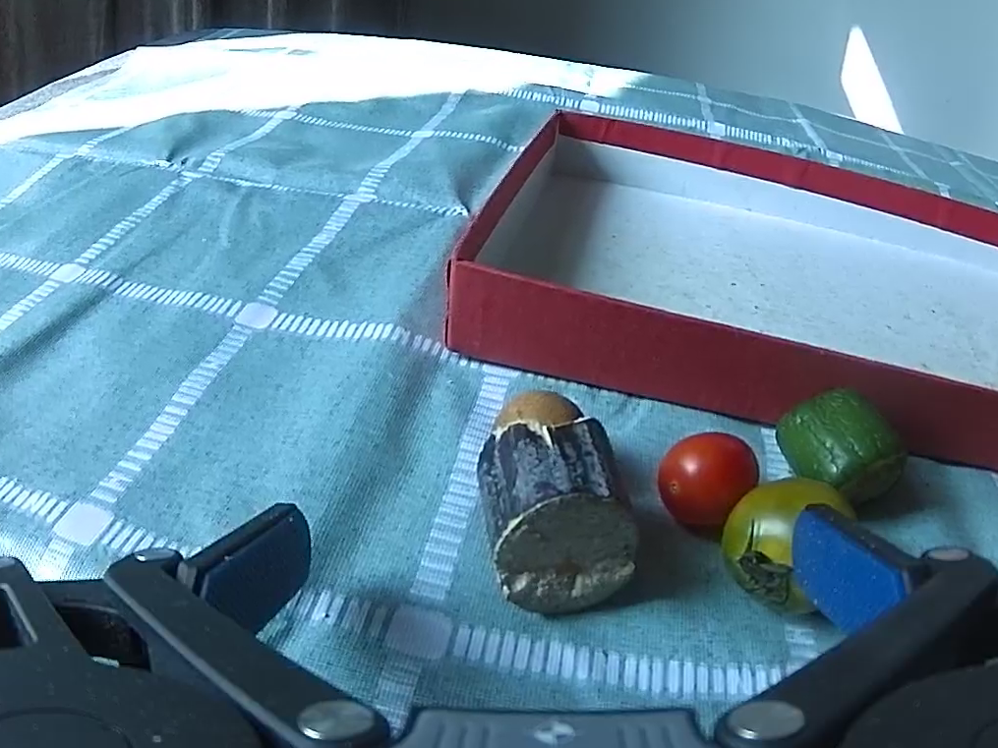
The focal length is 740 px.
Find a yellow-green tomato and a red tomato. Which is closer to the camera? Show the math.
Yellow-green tomato: at (756, 537), depth ≈ 15.7 cm
Red tomato: at (701, 480), depth ≈ 17.8 cm
Comparison: 15.7 < 17.8
Closer to the camera: yellow-green tomato
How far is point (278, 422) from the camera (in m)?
0.197
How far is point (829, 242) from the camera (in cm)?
35.4
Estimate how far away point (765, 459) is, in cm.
21.4
